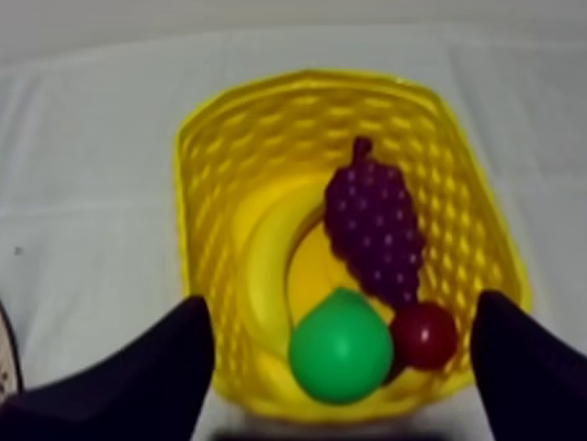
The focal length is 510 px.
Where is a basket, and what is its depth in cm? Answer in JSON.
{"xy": [264, 138], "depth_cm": 35.0}
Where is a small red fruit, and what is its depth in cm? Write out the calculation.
Position in the image: (423, 324)
Endpoints: (418, 303), (432, 370)
Apparent span = √((432 − 418)² + (370 − 303)²) = 68 px
Real span ≈ 4.4 cm
Depth = focal length × real span ÷ apparent span = 510 × 4.4 ÷ 68 = 33.0 cm
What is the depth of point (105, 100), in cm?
43.5
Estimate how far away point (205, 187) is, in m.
0.31
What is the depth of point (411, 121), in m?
0.36
